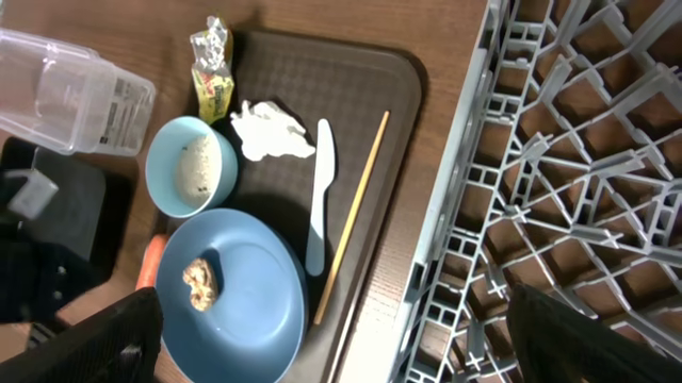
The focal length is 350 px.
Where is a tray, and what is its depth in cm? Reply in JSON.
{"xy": [337, 81], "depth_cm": 38.6}
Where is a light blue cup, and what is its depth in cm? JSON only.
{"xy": [183, 129], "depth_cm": 42.2}
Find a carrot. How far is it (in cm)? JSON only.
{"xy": [160, 239], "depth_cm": 44.3}
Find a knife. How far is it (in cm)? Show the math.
Location: (325, 160)
Edge pixels: (314, 276), (329, 122)
Size in the image = sqrt((329 - 314)^2 + (276 - 122)^2) = 155 px
Real size: about 16.9 cm
Depth = focal length * real size / size in the image = 350 * 16.9 / 155 = 38.2 cm
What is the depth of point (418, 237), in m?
0.34
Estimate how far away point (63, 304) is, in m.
0.31
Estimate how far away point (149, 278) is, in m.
0.44
